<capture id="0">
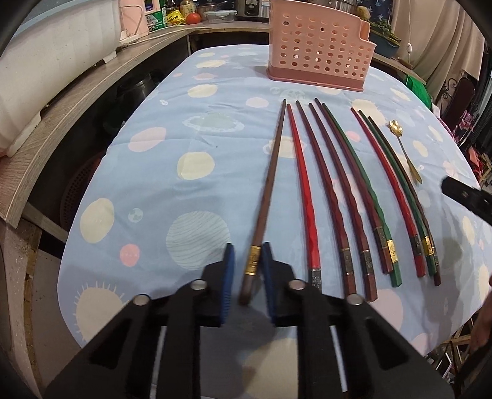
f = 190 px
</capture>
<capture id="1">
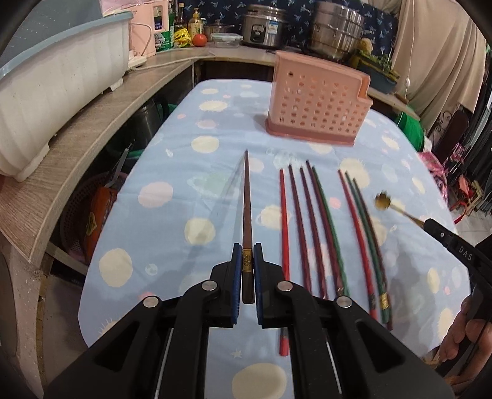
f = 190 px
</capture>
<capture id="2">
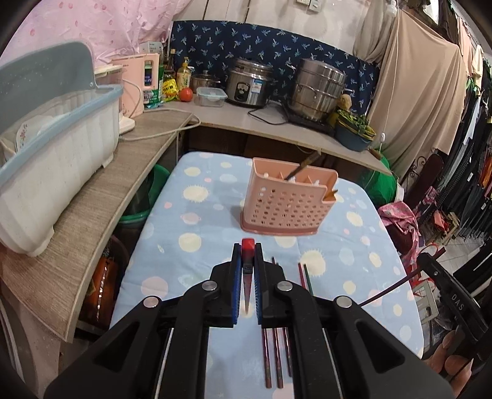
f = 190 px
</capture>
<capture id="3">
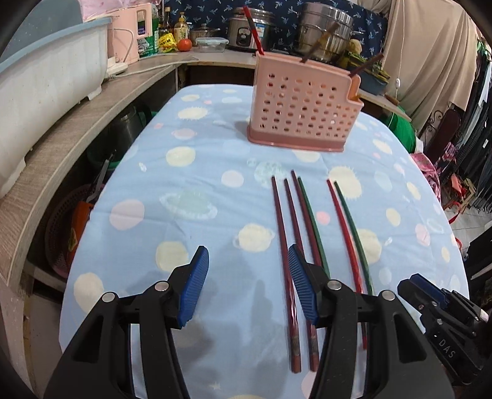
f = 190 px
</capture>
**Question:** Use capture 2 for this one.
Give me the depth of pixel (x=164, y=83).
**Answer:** 83.2cm

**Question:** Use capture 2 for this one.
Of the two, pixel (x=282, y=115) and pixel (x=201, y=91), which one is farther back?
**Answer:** Pixel (x=282, y=115)

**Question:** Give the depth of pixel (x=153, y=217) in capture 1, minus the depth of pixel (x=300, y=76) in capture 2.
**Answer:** -58.7cm

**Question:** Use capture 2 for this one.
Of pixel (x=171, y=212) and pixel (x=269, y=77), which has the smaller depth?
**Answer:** Pixel (x=171, y=212)

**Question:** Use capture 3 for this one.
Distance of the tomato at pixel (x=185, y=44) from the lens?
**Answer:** 65.9cm

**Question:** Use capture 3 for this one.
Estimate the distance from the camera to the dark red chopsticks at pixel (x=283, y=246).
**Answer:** 19.7cm

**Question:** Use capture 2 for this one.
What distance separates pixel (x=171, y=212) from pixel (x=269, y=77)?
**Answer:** 89.5cm

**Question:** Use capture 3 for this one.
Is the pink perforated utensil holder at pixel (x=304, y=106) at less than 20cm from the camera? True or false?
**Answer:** False

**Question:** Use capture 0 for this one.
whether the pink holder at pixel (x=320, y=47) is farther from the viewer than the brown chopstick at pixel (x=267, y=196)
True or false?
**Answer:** True

